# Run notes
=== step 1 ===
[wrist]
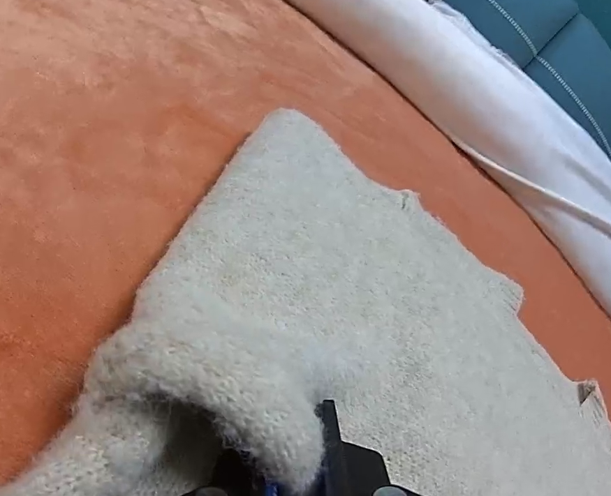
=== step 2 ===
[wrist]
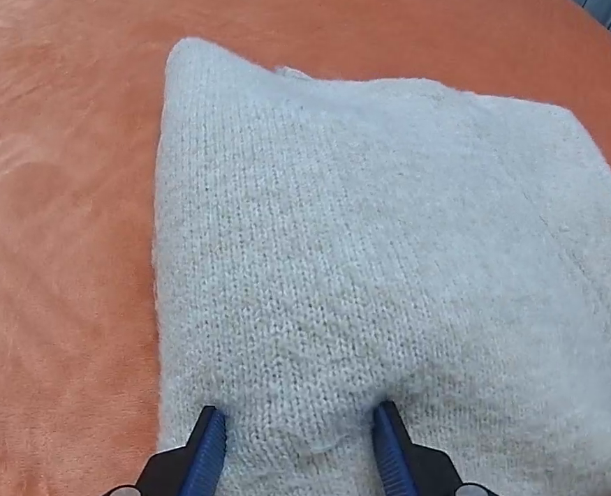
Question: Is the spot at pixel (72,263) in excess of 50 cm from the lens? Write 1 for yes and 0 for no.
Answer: 0

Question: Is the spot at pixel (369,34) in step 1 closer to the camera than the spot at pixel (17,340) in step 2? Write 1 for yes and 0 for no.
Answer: 0

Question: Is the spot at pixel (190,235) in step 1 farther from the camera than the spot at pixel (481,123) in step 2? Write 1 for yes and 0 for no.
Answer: 0

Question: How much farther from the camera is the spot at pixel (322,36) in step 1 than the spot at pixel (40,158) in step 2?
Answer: 29.8 cm

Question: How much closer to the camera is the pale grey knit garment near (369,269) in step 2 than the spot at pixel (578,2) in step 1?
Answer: 105.6 cm

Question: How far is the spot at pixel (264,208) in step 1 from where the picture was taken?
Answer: 18.2 cm

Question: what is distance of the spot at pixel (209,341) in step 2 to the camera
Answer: 12.0 cm

